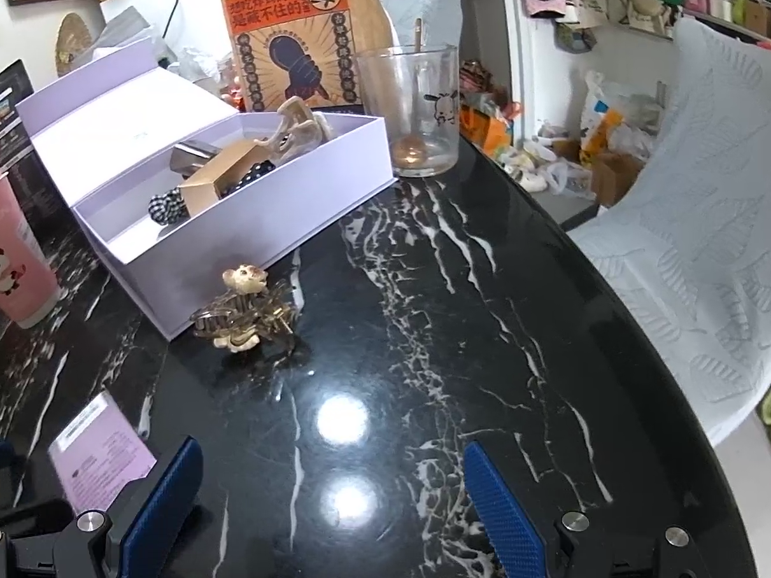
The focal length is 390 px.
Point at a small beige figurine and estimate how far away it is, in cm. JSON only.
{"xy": [247, 314], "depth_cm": 19.5}
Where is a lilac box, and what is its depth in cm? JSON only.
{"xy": [106, 128], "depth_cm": 37.4}
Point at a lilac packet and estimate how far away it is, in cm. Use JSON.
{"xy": [99, 452], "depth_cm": 15.8}
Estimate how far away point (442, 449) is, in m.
0.146
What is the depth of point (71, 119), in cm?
38.3
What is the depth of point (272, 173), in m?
0.229
